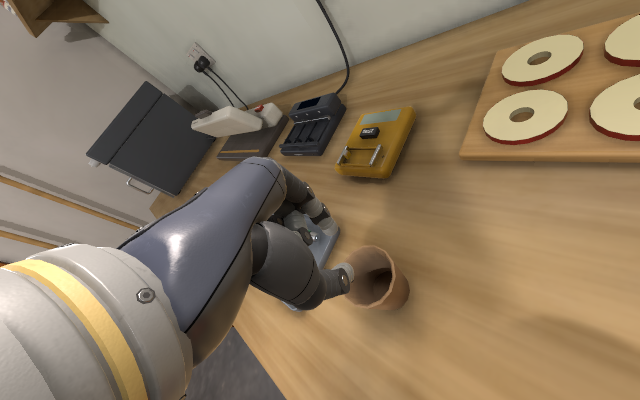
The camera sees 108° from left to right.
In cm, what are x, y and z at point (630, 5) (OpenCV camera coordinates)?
(32.9, -20.6, 24.8)

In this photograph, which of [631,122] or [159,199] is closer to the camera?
[631,122]

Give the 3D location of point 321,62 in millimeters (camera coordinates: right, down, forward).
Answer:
(4, -367, 626)

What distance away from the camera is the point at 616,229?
177 millimetres

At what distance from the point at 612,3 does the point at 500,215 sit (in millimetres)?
280

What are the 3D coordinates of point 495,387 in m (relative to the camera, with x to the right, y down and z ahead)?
(0.131, 0.140, 0.176)

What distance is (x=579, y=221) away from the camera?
0.19m

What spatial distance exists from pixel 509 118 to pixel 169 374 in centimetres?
33.3

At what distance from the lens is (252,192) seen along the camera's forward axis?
0.11m

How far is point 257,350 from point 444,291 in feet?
0.87

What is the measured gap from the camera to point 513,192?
231mm

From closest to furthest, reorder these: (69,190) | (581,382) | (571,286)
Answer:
1. (581,382)
2. (571,286)
3. (69,190)

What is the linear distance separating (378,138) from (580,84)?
0.21 m

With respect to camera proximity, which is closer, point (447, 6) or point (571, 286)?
point (571, 286)

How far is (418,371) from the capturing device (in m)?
0.21

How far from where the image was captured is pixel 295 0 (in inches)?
19.83

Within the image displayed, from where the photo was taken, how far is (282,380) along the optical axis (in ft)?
0.94

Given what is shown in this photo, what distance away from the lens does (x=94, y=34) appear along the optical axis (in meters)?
1.08

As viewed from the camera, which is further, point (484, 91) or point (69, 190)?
point (69, 190)

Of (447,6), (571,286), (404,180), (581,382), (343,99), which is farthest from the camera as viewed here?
(343,99)

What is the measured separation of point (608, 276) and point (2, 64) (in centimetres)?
174.7

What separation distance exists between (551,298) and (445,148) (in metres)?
0.19

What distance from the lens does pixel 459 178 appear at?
0.27 meters
